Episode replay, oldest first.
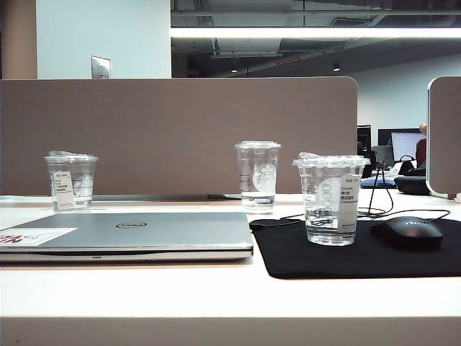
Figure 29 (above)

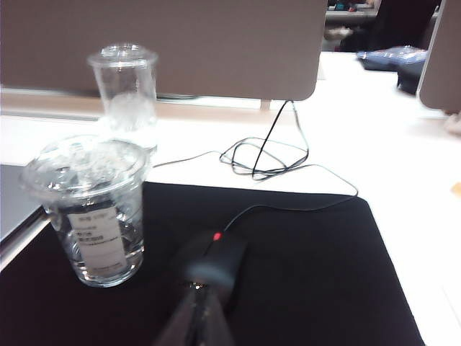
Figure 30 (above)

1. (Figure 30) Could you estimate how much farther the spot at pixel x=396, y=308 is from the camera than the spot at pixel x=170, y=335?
by 193 millimetres
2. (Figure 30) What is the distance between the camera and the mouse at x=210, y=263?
Roughly 274 millimetres from the viewpoint.
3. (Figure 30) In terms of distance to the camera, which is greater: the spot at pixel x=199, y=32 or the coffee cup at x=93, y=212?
The spot at pixel x=199, y=32, by depth.
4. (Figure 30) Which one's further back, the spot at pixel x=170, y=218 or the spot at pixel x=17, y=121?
The spot at pixel x=17, y=121, by depth.
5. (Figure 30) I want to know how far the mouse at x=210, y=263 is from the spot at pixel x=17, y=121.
About 574 millimetres, straight-line.
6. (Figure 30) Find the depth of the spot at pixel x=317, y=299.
277 millimetres, roughly.
